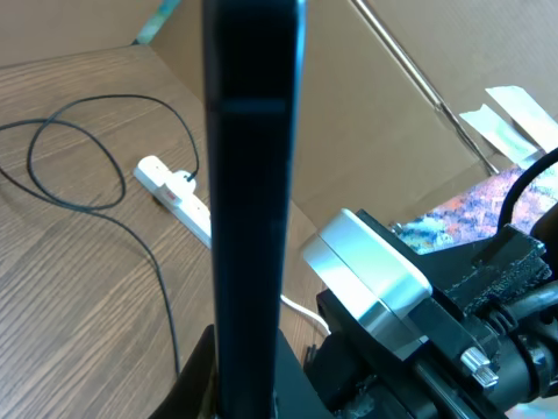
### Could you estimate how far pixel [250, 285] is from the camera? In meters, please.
0.054

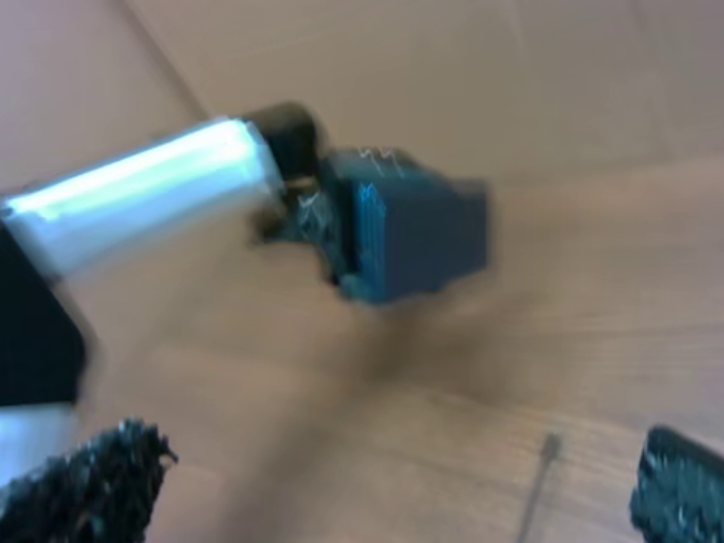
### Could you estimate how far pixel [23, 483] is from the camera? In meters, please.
0.071

